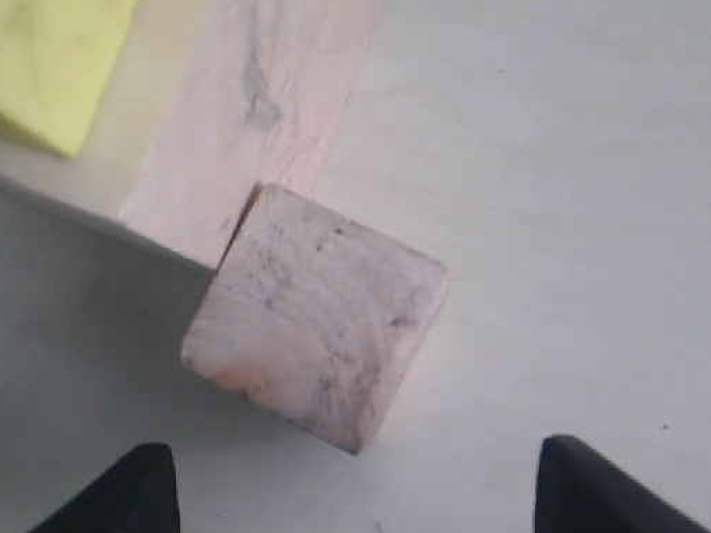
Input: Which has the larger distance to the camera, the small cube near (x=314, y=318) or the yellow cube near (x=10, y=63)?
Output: That would be the small cube.
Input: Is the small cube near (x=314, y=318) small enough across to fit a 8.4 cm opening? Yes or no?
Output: yes
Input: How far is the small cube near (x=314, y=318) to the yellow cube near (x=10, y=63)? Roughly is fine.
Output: Straight line: 7 cm.
